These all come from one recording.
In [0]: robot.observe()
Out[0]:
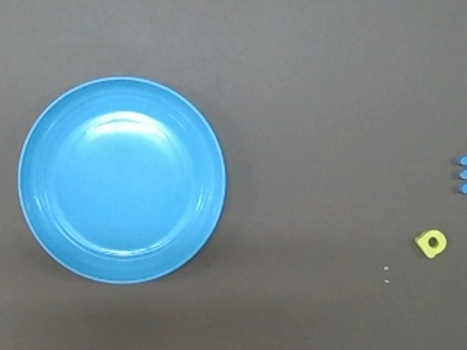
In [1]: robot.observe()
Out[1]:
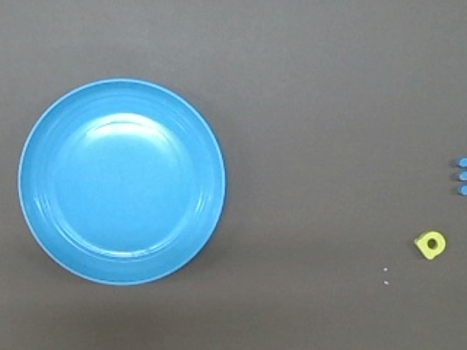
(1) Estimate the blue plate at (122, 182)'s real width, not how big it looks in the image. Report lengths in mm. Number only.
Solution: 197
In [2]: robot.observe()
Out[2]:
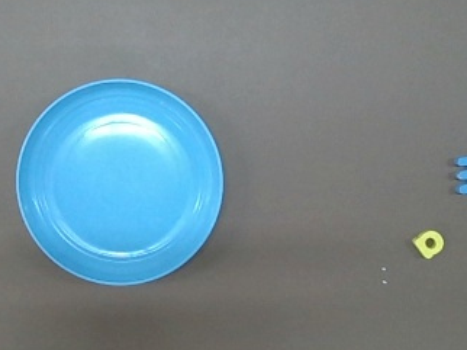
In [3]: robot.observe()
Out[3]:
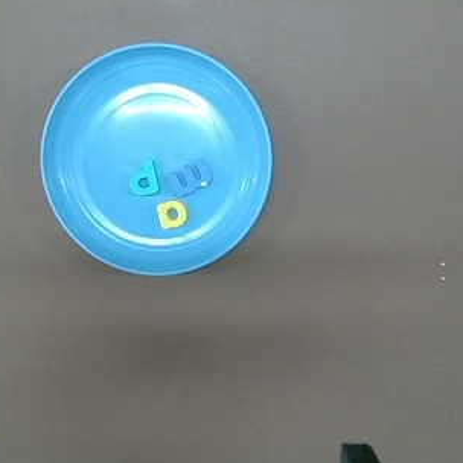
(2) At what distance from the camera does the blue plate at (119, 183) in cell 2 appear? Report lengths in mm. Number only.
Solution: 554
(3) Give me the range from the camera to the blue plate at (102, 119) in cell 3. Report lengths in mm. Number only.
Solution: 511
